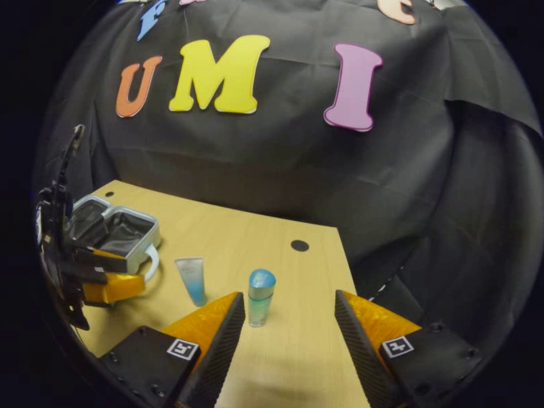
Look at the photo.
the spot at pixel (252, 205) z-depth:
75.8 centimeters
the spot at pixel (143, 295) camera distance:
37.1 centimeters
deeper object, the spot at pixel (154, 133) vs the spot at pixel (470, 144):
the spot at pixel (154, 133)
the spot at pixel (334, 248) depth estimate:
63.6 centimeters
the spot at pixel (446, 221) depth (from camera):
58.8 centimeters
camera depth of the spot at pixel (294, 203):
73.1 centimeters
